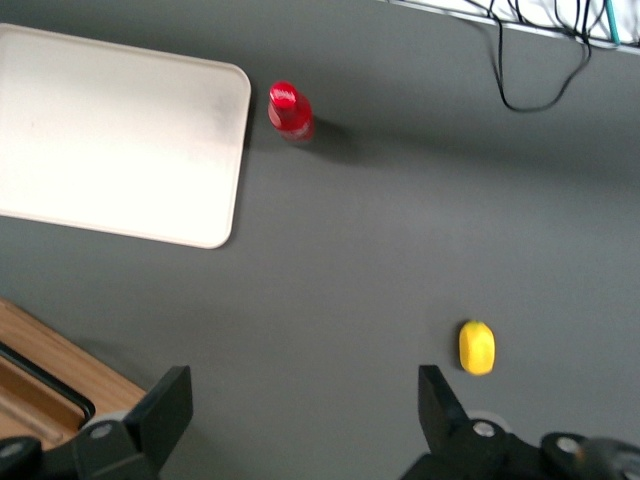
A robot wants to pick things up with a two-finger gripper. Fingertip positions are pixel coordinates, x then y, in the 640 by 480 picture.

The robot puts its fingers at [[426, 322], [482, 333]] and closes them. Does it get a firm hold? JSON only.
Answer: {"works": false, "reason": "finger_hits_object"}

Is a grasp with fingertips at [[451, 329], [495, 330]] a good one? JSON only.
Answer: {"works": true}

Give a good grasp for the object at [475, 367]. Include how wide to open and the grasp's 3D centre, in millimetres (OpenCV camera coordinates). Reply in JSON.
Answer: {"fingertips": [[457, 369], [491, 322]], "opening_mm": 90, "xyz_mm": [230, 162, 589]}

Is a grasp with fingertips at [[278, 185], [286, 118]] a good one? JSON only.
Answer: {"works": false, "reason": "finger_hits_object"}

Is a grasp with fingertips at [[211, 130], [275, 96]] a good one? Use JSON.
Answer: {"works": false, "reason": "finger_hits_object"}

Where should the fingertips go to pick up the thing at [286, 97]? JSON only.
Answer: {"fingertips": [[255, 126], [318, 90]]}

